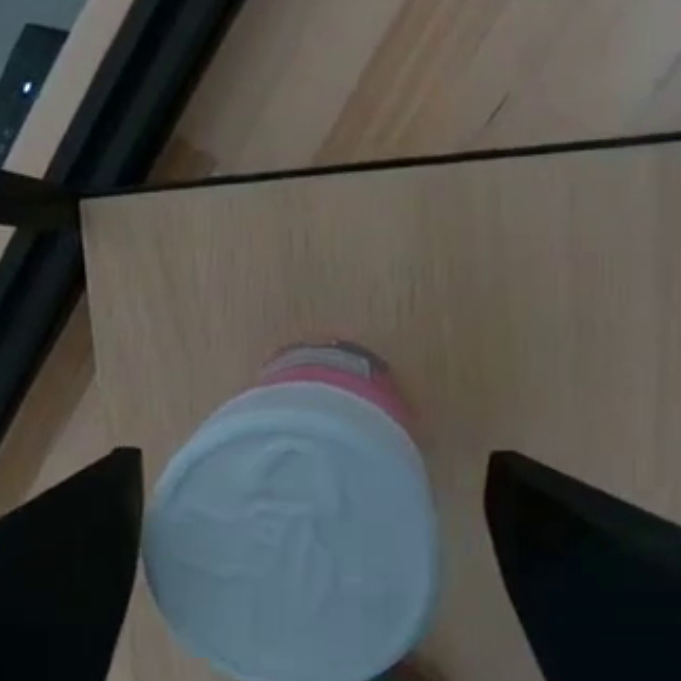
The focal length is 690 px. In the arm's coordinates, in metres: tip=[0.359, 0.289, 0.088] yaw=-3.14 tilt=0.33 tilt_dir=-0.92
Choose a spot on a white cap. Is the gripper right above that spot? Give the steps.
White cap: pixel (290, 531)
Where the gripper would land: (328, 486)
Error right in the picture ≈ -0.002 m
Error up in the picture ≈ 0.002 m
Picture right, in the arm's axes = (cos(yaw), sin(yaw)) = (cos(-3.14), sin(-3.14)) = (-1.000, -0.002)
Picture up, in the arm's axes = (-sin(yaw), cos(yaw)) = (0.002, -1.000)
Move = error right × picture right + error up × picture up = -0.002 × (-1.000, -0.002) + 0.002 × (0.002, -1.000) = (0.002, -0.002) m
Goal = tip + move = (0.359, 0.289) + (0.002, -0.002) = (0.361, 0.287) m
Length of the move = √(0.002² + (-0.002)²) = 0.003 m
Lined up (within 0.02 m)? 0.003 < 0.02, so yes
